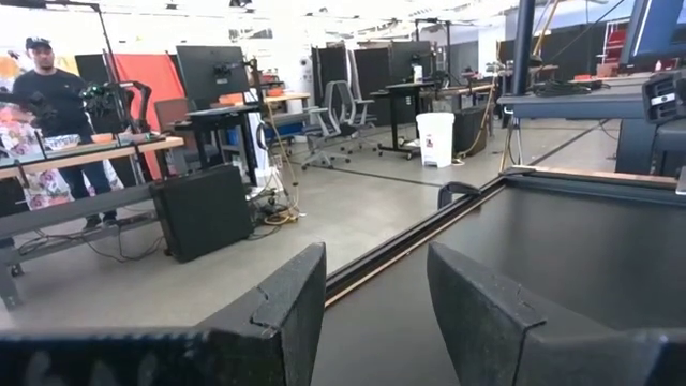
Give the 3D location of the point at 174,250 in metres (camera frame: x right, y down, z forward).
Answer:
(-1.434, 0.444, 2.882)

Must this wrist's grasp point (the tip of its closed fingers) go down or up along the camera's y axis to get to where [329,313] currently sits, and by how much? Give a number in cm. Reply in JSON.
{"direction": "down", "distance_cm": 12.1}

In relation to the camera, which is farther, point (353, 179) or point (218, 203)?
point (353, 179)

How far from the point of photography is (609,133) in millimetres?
4765

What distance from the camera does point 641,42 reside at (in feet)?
2.79

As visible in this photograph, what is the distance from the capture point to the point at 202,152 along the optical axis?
3506 mm

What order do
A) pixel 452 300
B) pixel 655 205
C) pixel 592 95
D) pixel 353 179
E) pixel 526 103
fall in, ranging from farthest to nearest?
pixel 353 179 > pixel 526 103 > pixel 592 95 > pixel 655 205 > pixel 452 300

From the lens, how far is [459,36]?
5.83 metres

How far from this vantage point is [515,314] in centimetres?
6.2

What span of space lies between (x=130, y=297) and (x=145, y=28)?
12.898 ft

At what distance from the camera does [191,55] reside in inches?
130.08

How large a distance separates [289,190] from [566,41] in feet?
13.47

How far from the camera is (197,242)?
2.91 metres

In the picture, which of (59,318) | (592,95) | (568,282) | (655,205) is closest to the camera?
(568,282)

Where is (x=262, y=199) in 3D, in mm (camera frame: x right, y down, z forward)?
(-965, 33, 3993)

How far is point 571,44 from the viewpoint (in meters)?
4.34

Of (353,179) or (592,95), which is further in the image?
(353,179)

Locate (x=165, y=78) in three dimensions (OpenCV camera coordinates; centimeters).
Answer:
(-215.6, -141.3, 411.6)

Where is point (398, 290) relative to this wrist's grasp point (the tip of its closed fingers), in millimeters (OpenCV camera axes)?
(56, 99, 333)

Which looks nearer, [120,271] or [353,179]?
[120,271]

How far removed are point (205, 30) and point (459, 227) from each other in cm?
568.7

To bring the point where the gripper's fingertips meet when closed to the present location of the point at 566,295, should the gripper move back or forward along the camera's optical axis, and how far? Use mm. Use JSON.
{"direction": "forward", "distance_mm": 276}

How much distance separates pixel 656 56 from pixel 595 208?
580 mm

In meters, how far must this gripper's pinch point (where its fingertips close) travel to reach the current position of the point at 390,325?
0.30

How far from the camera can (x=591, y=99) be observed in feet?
3.47

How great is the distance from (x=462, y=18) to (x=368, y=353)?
6524 mm

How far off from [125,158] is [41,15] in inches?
60.16
